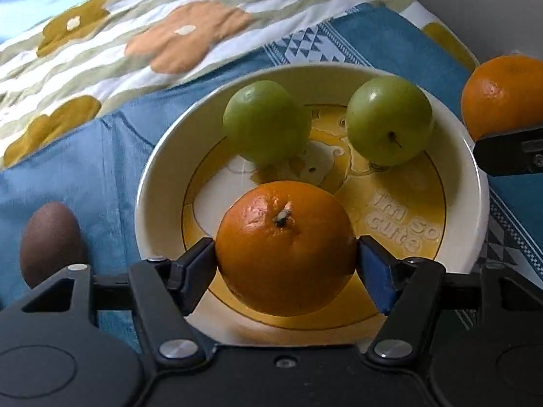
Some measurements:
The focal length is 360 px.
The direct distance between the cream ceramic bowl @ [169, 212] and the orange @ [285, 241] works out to 108mm.
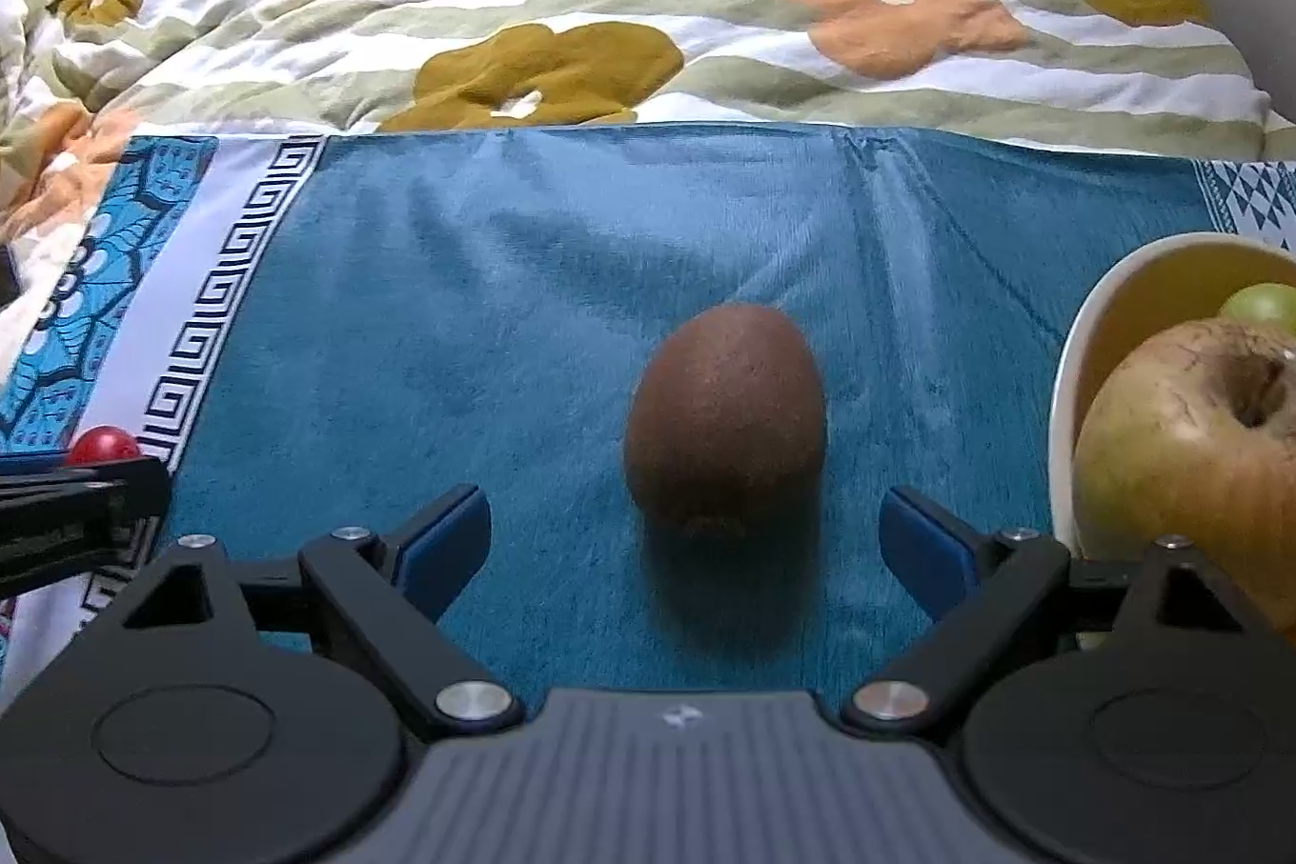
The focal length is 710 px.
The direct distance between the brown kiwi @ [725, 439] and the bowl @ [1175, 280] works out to 154mm.
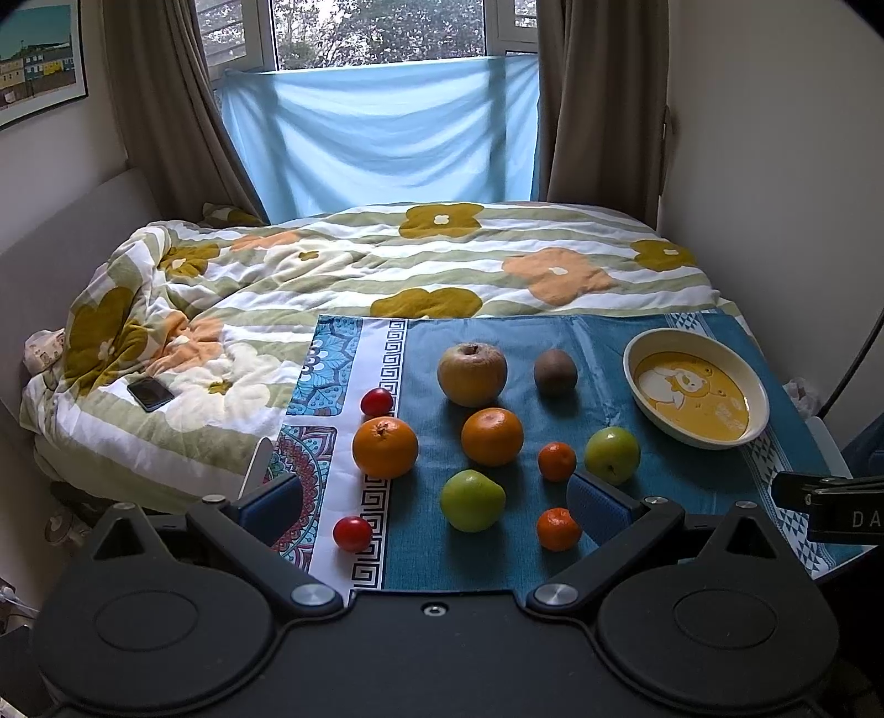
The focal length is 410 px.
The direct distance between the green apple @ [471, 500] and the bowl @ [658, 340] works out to 339mm.
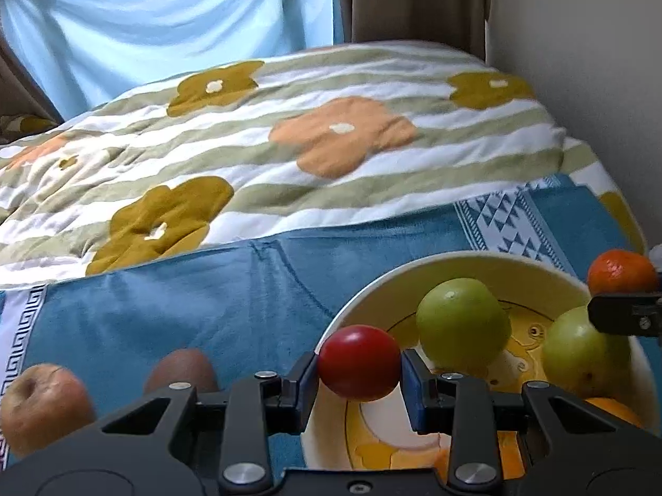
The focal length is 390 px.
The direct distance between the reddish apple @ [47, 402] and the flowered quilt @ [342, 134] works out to 677mm.
